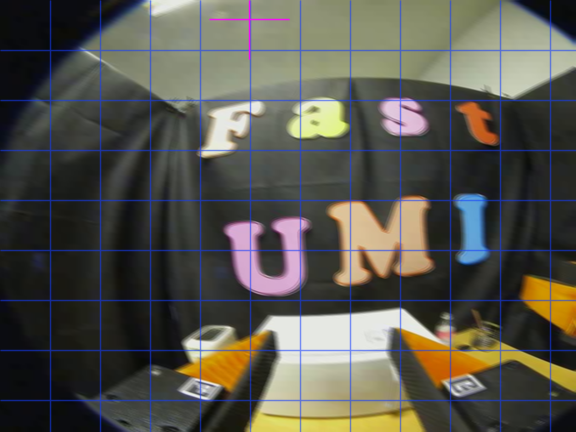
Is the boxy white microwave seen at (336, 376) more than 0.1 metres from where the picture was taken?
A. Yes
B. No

A

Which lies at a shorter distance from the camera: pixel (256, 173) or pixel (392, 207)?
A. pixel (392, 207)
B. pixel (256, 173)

A

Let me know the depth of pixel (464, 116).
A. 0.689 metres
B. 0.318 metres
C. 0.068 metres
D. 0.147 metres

A

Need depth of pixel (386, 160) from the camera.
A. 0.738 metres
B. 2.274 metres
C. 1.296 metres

A

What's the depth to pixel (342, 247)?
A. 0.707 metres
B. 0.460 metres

A

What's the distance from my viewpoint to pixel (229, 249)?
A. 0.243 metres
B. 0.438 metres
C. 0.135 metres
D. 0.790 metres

D

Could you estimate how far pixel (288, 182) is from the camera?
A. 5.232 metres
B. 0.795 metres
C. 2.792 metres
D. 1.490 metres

B

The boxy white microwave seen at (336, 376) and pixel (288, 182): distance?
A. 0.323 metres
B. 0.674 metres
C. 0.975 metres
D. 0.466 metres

B

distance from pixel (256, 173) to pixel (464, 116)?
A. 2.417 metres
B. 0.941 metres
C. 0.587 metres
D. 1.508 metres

B

